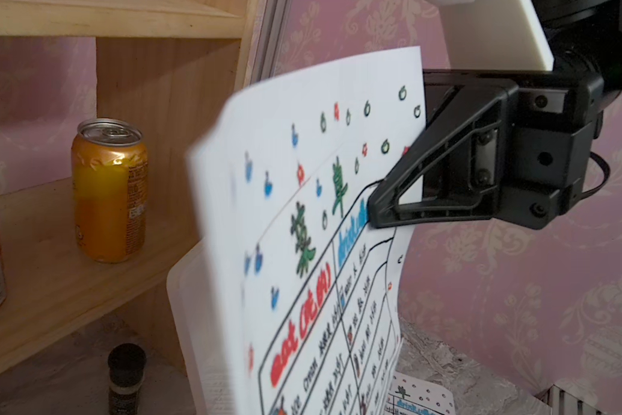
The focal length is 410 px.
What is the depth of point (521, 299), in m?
0.723
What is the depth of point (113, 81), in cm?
45.4
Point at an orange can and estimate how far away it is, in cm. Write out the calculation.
Pixel: (108, 152)
Opposite edges: (73, 190), (147, 190)
Apparent span = 147 - 73 = 74 px
True span: about 6.2 cm
Depth = focal length * true span / apparent span = 410 * 6.2 / 74 = 34.4 cm
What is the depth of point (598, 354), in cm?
68.6
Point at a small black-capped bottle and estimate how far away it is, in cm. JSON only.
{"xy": [128, 357], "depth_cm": 45.5}
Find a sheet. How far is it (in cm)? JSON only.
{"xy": [308, 137], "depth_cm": 12.7}
